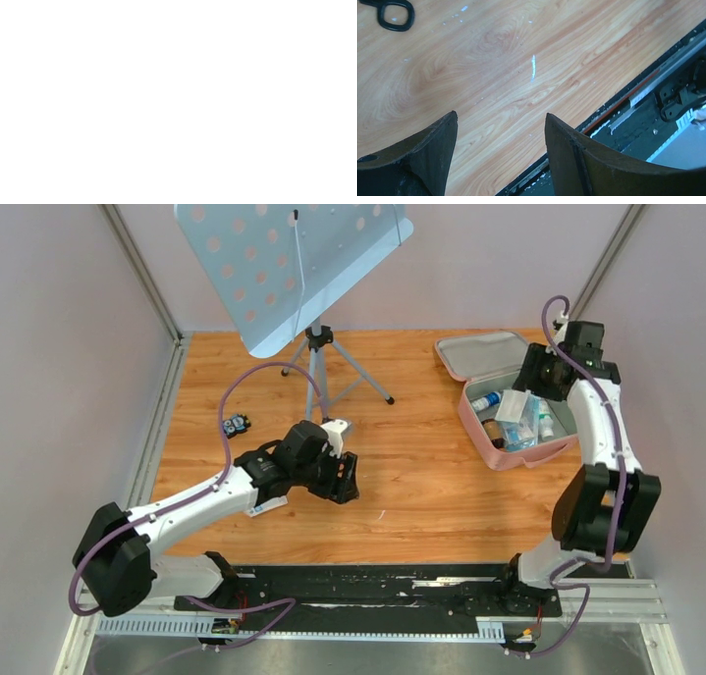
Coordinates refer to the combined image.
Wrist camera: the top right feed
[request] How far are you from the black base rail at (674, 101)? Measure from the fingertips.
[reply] 36.8 cm
